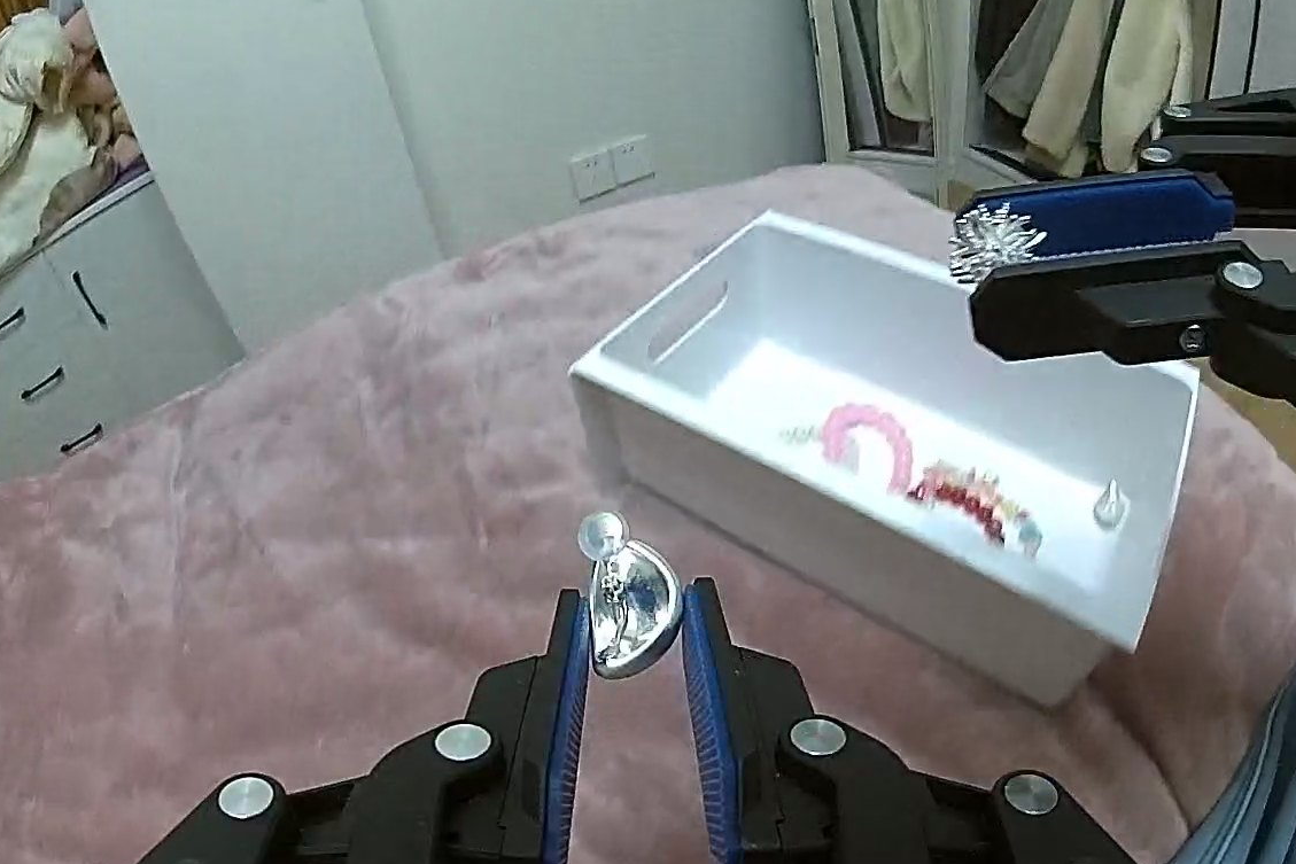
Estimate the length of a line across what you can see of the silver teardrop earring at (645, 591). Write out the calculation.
Real size ≈ 1.7 cm
Edge pixels: (587, 598), (681, 588)
Size in the image = √((681 − 587)² + (598 − 588)²) = 95 px
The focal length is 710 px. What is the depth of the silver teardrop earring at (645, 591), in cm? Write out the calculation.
Depth = focal length × real size ÷ size in the image = 710 × 1.7 ÷ 95 = 12.7 cm
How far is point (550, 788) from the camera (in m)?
0.074
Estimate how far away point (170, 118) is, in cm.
78.1
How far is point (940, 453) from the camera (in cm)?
39.9
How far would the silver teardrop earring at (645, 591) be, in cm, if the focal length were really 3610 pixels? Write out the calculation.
Depth = focal length × real size ÷ size in the image = 3610 × 1.7 ÷ 95 = 64.6 cm
